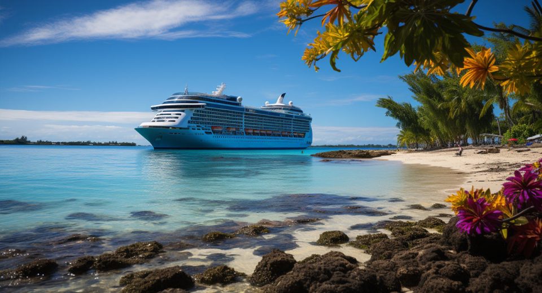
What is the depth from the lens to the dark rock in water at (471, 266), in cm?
236.1
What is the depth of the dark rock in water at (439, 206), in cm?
668.8
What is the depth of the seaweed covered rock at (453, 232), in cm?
284.8
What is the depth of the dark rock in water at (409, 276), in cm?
254.3
